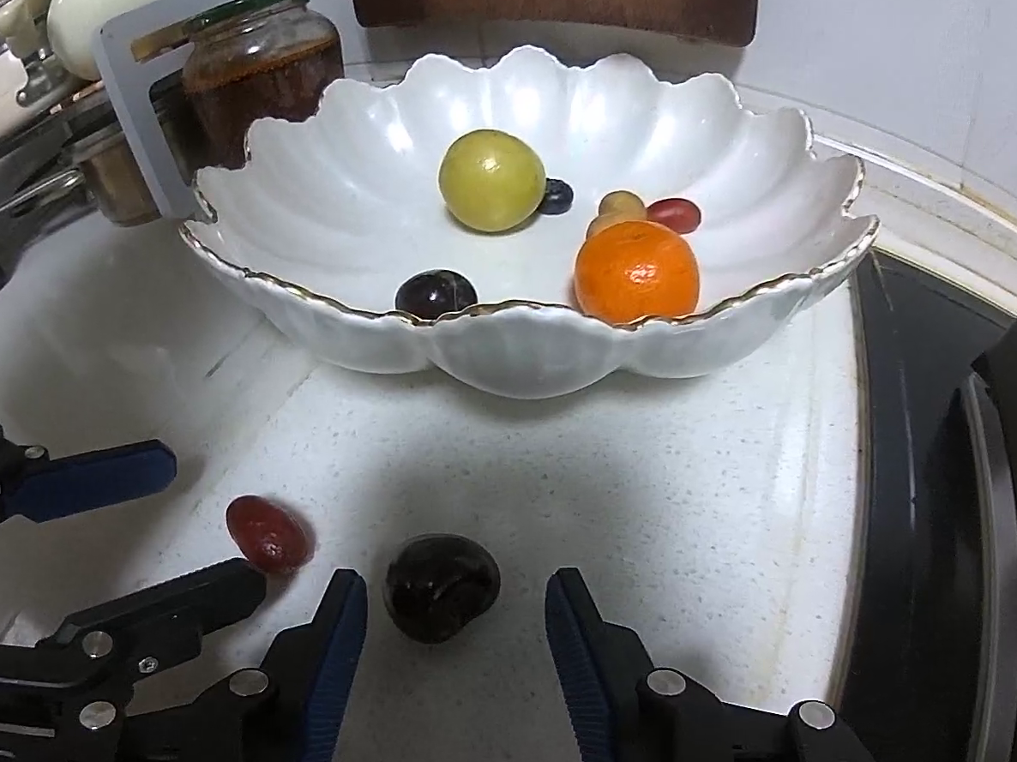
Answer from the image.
The round dark fruit at (440, 579) has a width of 2.9cm.
Out of the round dark fruit at (440, 579) and the sauce jar, closest to the camera is the round dark fruit.
